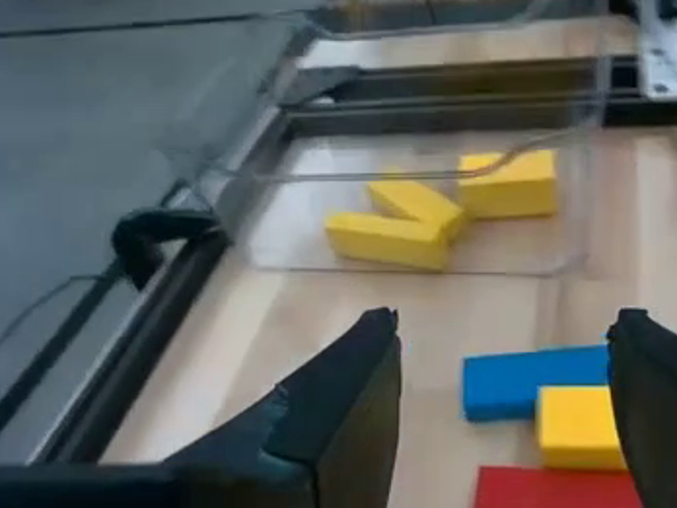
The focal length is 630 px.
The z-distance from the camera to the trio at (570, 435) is 253 mm.
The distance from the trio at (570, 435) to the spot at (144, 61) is 3159 mm.
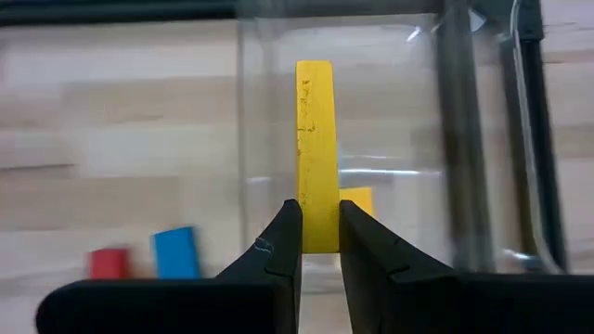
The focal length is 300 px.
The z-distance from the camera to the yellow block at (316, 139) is 113 mm.
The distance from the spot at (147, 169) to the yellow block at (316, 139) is 204 mm.
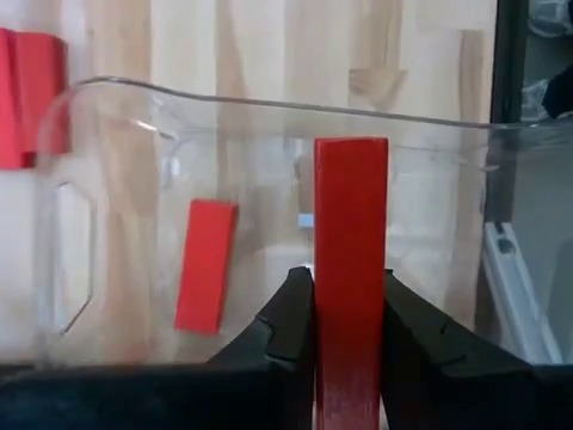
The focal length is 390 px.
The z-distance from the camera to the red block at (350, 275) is 83 mm.
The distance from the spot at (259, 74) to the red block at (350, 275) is 213 mm.
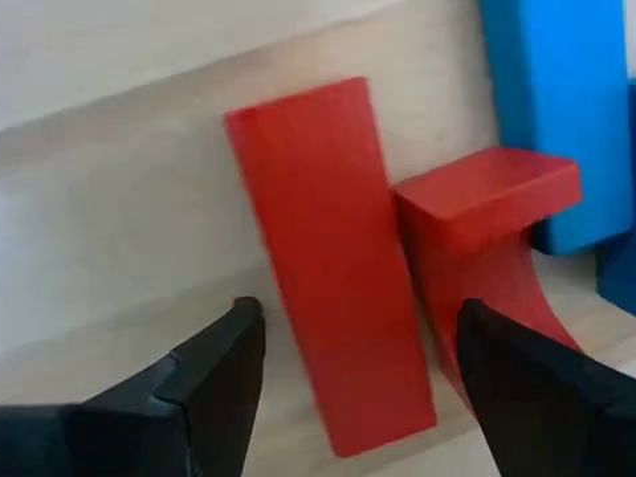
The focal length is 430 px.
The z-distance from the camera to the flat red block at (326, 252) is 92 mm.
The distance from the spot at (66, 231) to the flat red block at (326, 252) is 59 mm.
